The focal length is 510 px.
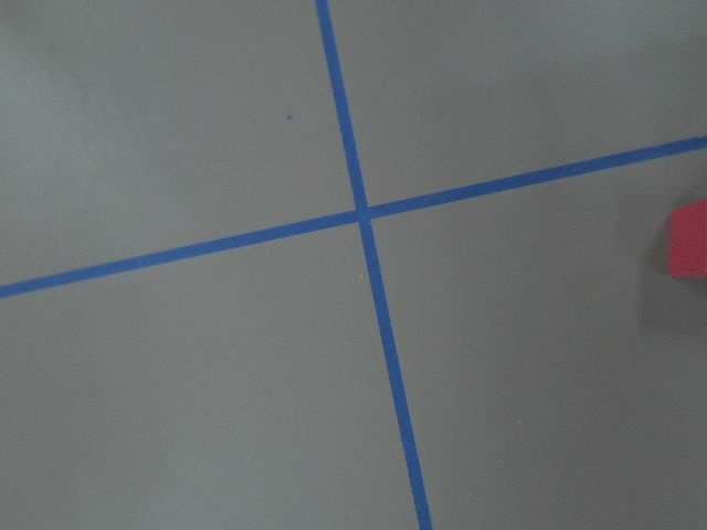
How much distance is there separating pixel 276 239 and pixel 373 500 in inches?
8.52

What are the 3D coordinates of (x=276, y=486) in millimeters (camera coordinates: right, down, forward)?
(-60, 171, 400)

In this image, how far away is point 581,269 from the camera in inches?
15.32

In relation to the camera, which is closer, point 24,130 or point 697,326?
point 697,326

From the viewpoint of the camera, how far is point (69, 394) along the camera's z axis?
413 millimetres

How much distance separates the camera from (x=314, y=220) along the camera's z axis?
15.92 inches

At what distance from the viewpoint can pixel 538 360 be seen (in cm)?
38.9

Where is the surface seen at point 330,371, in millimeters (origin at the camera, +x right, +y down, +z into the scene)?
(-18, 81, 400)

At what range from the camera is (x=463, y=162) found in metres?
0.398

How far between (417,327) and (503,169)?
0.139m

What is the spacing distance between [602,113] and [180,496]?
44.4cm

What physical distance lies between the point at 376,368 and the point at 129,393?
198 millimetres

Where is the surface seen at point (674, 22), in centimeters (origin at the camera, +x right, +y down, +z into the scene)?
(24.6, -18.8, 39.1)

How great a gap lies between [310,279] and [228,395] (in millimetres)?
113

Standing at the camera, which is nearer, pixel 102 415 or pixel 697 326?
pixel 697 326

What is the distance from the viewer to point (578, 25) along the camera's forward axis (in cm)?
39.6

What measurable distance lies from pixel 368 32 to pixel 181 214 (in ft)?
0.682

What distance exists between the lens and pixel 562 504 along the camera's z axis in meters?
0.385

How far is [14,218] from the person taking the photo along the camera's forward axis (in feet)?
1.380

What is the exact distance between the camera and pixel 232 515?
0.401m
